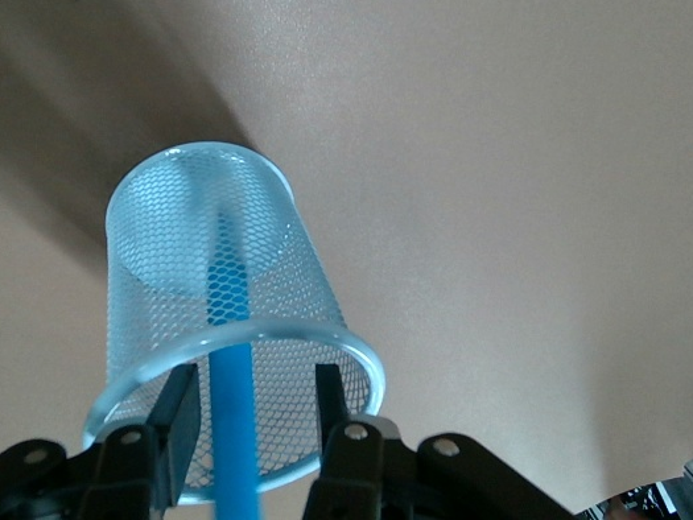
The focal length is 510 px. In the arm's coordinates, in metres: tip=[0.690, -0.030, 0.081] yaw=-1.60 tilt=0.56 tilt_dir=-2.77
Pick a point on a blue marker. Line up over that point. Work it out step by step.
Blue marker: pixel (227, 416)
Going straight down, the gripper lands at: (220, 240)
Error right in the image ≈ -0.011 m
Error up in the image ≈ 0.011 m (measured in the arm's xy plane; from this camera angle, the point appears below the landing spot)
Image right, in the arm's axes = (cos(yaw), sin(yaw)) = (cos(-1.60), sin(-1.60)) = (-0.029, -1.000)
Image up, in the arm's axes = (-sin(yaw), cos(yaw)) = (1.000, -0.029)
Move = error right × image right + error up × image up = -0.011 × (-0.029, -1.000) + 0.011 × (1.000, -0.029) = (0.011, 0.011) m
Goal = tip + move = (0.690, -0.030) + (0.011, 0.011) = (0.701, -0.019) m
Length of the move = √(0.011² + 0.011²) = 0.016 m
Lined up before the move (within 0.02 m)? 0.016 < 0.02, so yes
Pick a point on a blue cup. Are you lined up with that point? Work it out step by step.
Blue cup: pixel (210, 284)
Going straight down, the gripper lands at: (220, 240)
Error right in the image ≈ -0.009 m
Error up in the image ≈ 0.049 m (measured in the arm's xy plane; from this camera angle, the point appears below the landing spot)
Image right, in the arm's axes = (cos(yaw), sin(yaw)) = (cos(-1.60), sin(-1.60)) = (-0.029, -1.000)
Image up, in the arm's axes = (-sin(yaw), cos(yaw)) = (1.000, -0.029)
Move = error right × image right + error up × image up = -0.009 × (-0.029, -1.000) + 0.049 × (1.000, -0.029) = (0.049, 0.008) m
Goal = tip + move = (0.690, -0.030) + (0.049, 0.008) = (0.739, -0.022) m
Length of the move = √(0.049² + 0.008²) = 0.050 m
Lined up (within 0.02 m)? 0.050 ≥ 0.02, so no
